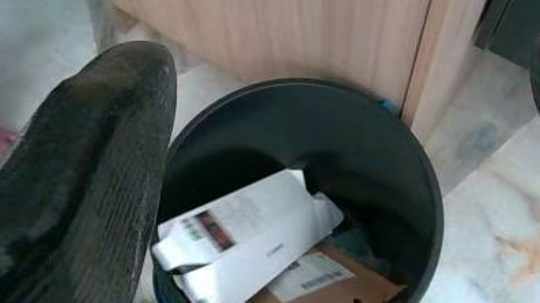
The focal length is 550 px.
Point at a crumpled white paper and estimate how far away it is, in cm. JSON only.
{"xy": [240, 246], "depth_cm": 58.3}
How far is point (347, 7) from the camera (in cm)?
53.2
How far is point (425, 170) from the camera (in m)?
0.556
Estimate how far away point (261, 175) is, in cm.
73.2
